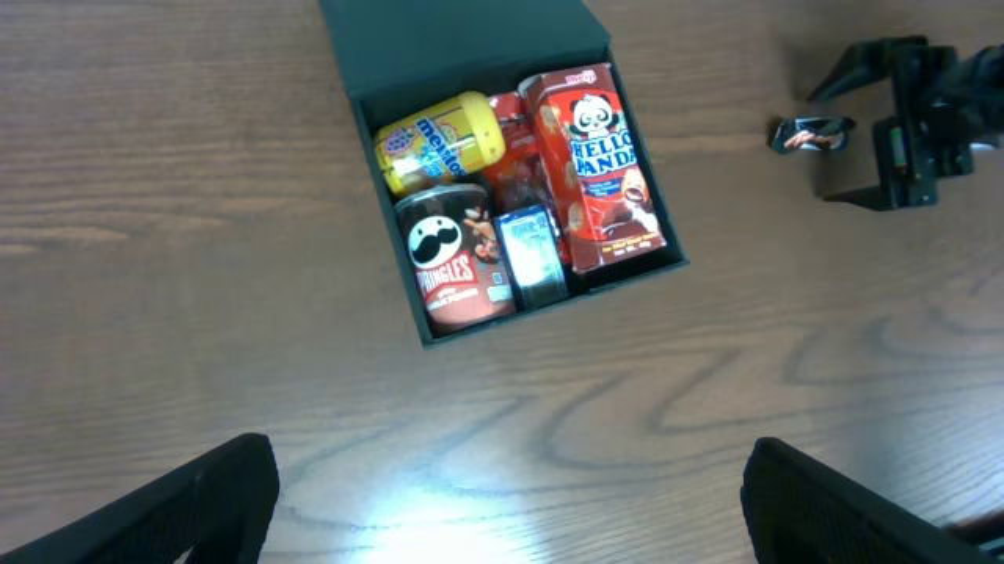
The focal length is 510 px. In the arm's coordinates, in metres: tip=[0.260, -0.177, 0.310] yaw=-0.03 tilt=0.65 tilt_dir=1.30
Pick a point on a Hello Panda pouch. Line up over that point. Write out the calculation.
Hello Panda pouch: at (598, 185)
Where the gripper would land: (431, 392)
Error right in the picture ≈ 0.108 m
Error up in the picture ≈ 0.146 m
Picture right, in the arm's axes = (cos(yaw), sin(yaw)) = (cos(-0.03), sin(-0.03)) = (1.000, -0.030)
Picture up, in the arm's axes = (-sin(yaw), cos(yaw)) = (0.030, 1.000)
Move = error right · picture right + error up · picture up = 0.108 · (1.000, -0.030) + 0.146 · (0.030, 1.000) = (0.112, 0.143) m
Goal = tip + move = (0.260, -0.177) + (0.112, 0.143) = (0.372, -0.034) m
Distance to move = √(0.112² + 0.143²) = 0.182 m
Lined up before the move (within 0.02 m)? 0.182 ≥ 0.02, so no
